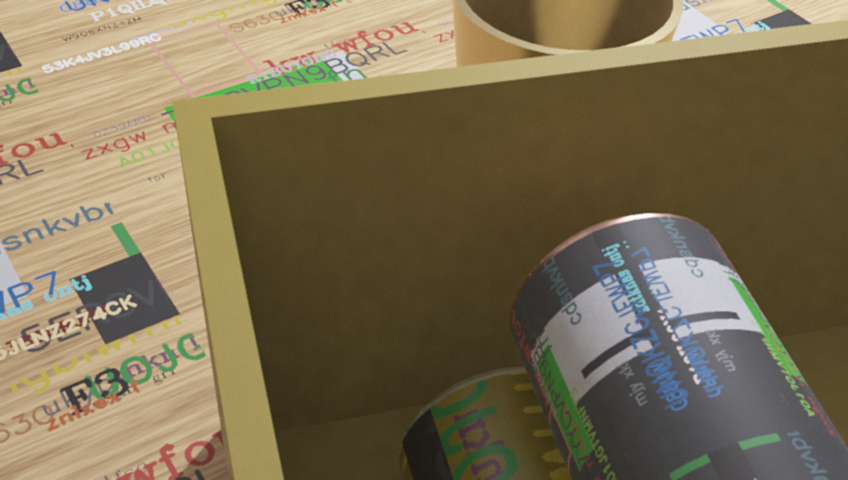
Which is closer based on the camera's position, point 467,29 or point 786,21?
point 467,29

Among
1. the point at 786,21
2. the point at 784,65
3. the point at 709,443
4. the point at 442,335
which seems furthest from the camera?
the point at 786,21

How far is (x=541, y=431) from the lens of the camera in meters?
0.256

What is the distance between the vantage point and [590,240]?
0.776 feet

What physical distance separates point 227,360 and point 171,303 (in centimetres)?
17.6

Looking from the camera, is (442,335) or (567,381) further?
(442,335)

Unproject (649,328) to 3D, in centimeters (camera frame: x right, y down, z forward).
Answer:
(4.5, 1.8, 21.8)

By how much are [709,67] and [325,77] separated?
0.218 m

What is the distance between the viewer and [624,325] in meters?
0.221

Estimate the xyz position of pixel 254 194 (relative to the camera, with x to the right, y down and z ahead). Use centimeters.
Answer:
(-3.9, -1.1, 25.1)

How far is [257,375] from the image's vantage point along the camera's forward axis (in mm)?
183

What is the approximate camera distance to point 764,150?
0.287 meters

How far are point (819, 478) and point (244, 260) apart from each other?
5.52 inches

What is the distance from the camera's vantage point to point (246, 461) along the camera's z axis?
17.1cm

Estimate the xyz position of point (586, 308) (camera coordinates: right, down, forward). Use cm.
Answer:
(3.4, 1.4, 22.8)

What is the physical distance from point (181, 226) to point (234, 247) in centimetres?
18.3

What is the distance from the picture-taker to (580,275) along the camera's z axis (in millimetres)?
233

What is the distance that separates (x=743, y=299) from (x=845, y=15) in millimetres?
320

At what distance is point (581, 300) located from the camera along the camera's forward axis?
230 mm

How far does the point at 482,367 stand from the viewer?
1.052 feet

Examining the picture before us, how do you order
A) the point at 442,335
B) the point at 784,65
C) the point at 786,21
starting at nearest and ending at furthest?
1. the point at 784,65
2. the point at 442,335
3. the point at 786,21

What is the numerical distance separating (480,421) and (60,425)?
0.135 metres

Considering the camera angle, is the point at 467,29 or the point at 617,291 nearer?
the point at 617,291
